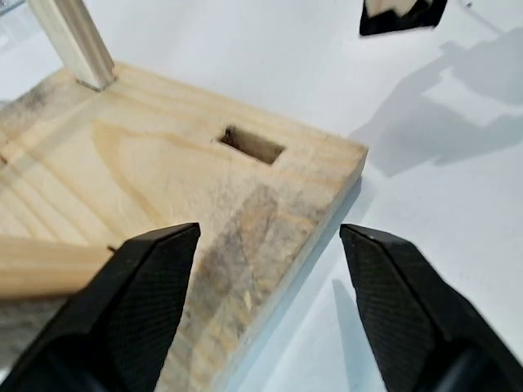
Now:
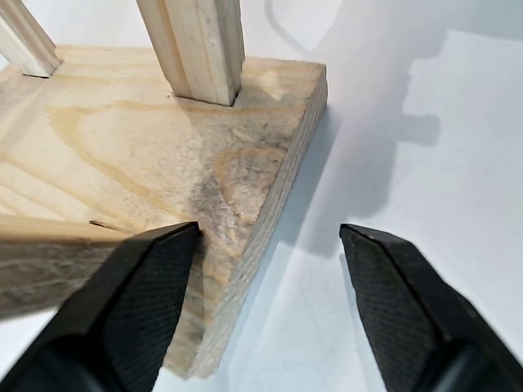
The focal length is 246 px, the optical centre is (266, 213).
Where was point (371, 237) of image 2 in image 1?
on the gripper
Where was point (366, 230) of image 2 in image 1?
on the gripper
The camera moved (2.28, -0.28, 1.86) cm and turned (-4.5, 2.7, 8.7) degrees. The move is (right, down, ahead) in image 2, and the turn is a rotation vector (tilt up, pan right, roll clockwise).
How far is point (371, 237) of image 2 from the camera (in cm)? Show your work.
In image 1: it moves with the camera, so can't triangulate
Depth by eye ≈ 7.8 cm
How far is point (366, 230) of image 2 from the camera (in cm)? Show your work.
In image 1: it moves with the camera, so can't triangulate
Depth by eye ≈ 8.7 cm
